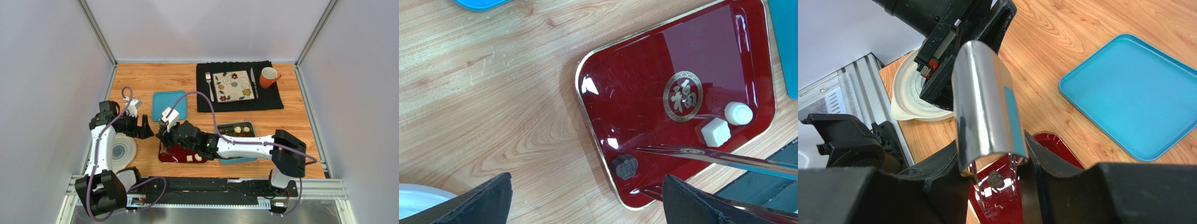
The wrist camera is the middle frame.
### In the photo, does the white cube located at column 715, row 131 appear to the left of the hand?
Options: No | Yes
No

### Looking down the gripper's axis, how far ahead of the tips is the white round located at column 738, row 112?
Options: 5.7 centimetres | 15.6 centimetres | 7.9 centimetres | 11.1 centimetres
15.6 centimetres

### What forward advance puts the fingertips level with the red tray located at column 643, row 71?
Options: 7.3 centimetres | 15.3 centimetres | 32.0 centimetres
15.3 centimetres

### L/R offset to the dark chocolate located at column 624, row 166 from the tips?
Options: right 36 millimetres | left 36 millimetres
right 36 millimetres

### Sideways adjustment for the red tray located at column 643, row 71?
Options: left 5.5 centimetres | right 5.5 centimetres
right 5.5 centimetres

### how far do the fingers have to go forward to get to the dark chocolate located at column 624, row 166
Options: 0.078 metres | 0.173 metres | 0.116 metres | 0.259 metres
0.078 metres

